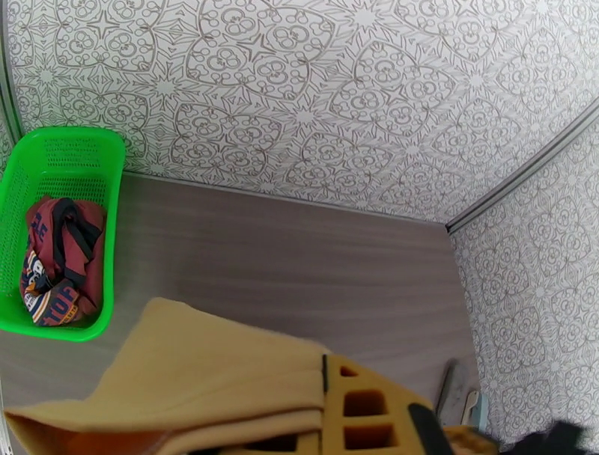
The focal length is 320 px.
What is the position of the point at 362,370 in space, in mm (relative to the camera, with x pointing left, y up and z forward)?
(-14, -41, 78)

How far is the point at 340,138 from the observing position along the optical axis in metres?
0.574

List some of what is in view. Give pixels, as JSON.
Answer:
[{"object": "bright green plastic mesh basket", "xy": [72, 147]}]

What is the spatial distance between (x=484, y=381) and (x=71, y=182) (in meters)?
1.136

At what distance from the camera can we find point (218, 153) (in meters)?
0.569

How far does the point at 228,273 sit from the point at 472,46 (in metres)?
0.592

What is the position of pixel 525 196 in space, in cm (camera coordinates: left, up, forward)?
(-58.7, 6.7, 69.8)

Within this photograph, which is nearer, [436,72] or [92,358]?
[92,358]

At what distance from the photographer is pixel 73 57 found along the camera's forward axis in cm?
32.1

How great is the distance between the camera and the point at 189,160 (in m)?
0.571

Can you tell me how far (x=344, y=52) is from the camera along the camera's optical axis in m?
0.415

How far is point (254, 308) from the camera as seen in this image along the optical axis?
21.84 inches

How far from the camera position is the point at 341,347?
1.925ft

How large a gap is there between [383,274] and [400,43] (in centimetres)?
51.7

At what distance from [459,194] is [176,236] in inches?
27.72

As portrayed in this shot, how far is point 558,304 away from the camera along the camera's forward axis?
56.2cm

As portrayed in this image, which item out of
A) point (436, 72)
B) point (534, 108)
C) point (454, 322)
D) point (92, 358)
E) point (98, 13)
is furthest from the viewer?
point (454, 322)

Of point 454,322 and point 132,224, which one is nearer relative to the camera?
point 132,224
